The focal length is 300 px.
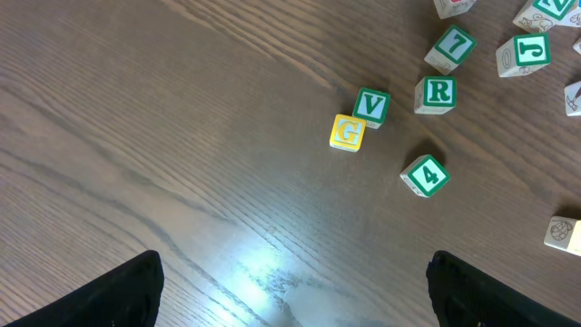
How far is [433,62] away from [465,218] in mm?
163

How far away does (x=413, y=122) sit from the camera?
309mm

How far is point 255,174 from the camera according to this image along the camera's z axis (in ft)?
1.07

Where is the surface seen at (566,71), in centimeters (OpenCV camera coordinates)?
(27.3, -9.3, 29.2)

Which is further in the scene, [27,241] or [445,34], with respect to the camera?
[27,241]

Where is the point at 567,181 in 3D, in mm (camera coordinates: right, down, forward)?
(271, 17, 287)

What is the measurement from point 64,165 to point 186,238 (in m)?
0.18

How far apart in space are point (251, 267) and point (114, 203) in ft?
0.59

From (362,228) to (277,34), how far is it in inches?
9.22

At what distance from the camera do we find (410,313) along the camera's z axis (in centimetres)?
30.0

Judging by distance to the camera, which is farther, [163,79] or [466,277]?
[163,79]

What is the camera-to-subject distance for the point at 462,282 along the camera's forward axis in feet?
0.25

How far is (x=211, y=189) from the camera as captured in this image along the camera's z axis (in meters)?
0.33

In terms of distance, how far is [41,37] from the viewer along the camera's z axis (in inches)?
14.62

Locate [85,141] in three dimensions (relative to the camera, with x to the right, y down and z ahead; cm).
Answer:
(-25.2, -2.7, 35.5)

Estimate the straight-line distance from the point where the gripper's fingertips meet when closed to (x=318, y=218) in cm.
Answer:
22.4

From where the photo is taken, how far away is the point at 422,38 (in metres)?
0.31

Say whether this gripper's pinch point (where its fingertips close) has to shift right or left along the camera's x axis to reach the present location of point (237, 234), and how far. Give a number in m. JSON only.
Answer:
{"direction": "left", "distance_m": 0.060}

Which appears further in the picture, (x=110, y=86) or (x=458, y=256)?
(x=110, y=86)

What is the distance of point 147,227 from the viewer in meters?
0.34

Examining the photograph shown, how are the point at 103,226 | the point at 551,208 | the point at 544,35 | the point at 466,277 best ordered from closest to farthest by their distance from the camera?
1. the point at 466,277
2. the point at 544,35
3. the point at 551,208
4. the point at 103,226

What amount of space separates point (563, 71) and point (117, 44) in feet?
1.62

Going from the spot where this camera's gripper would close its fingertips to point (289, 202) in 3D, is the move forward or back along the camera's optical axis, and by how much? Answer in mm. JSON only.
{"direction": "forward", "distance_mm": 226}

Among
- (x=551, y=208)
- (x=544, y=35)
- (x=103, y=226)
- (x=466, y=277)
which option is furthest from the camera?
(x=103, y=226)

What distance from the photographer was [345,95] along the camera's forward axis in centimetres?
31.9

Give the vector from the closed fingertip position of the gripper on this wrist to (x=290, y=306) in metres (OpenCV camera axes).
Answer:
(-0.002, 0.120, 0.221)

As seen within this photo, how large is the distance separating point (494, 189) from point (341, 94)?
0.18m
